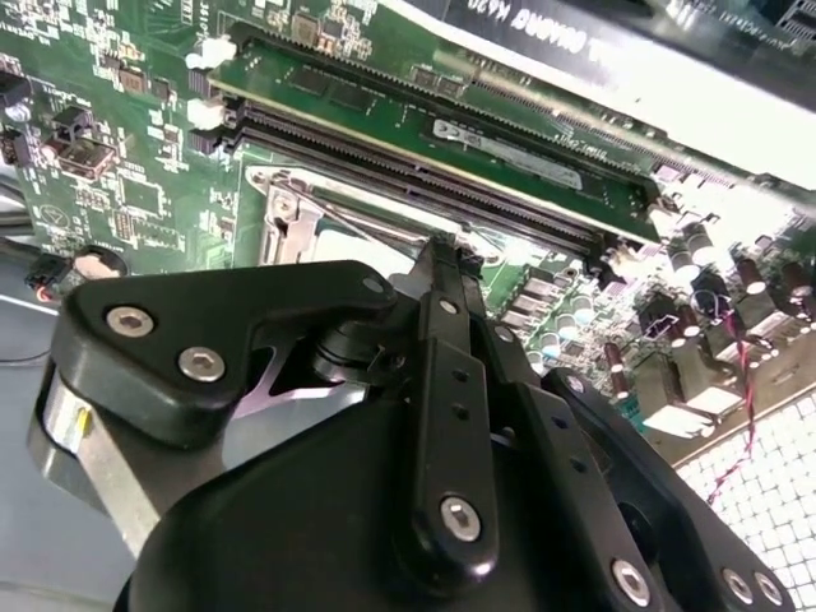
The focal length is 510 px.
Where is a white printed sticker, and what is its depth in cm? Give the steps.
Position in the image: (559, 175)
Opposite edges: (433, 125), (582, 183)
Span in pixels = sqrt((582 - 433)^2 + (183 - 125)^2) = 160 px
Actual span ≈ 4.8 cm
Depth = focal length * actual span / span in pixels = 510 * 4.8 / 160 = 15.3 cm
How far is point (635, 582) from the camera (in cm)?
6.4
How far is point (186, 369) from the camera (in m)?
0.070
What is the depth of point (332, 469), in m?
0.069
